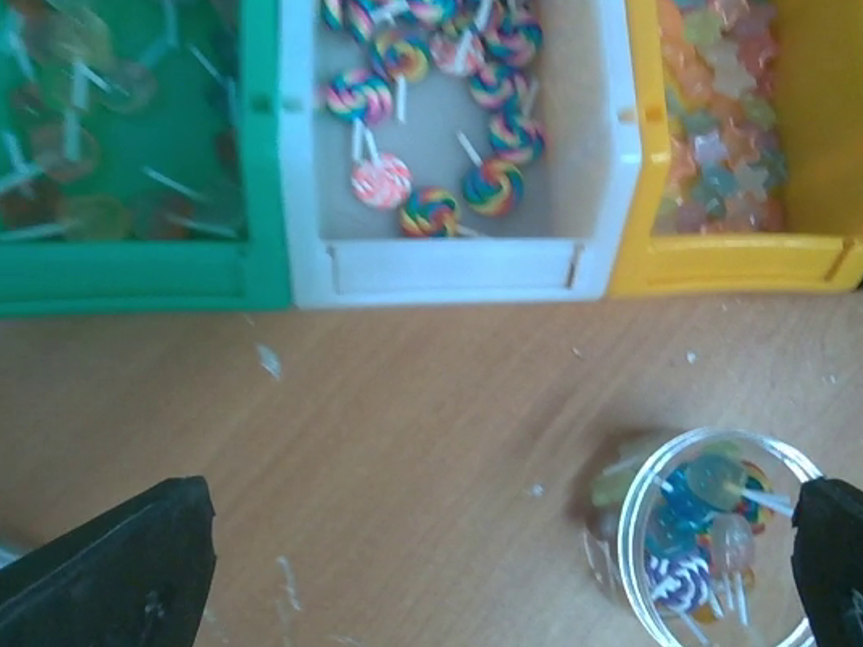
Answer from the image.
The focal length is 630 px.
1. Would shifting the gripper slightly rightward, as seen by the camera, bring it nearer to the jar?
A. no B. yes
B
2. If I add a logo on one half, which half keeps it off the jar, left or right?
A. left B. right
A
